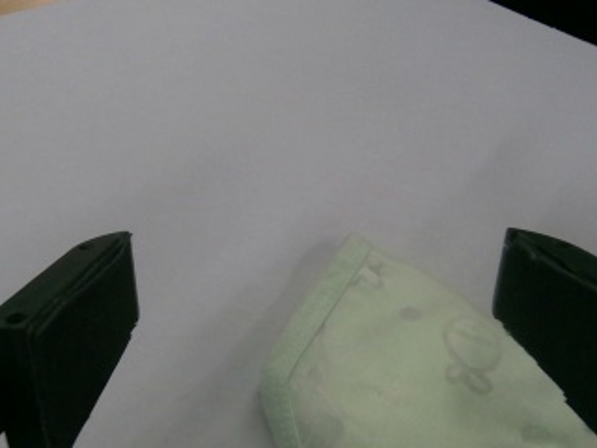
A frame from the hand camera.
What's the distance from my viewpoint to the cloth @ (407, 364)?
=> 170 millimeters
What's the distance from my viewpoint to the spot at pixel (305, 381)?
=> 159 millimeters
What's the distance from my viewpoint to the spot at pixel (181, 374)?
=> 153 millimeters
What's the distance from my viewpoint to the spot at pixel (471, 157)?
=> 263 millimeters
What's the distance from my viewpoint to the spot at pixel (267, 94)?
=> 271 millimeters
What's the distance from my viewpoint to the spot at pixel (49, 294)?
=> 64 millimeters
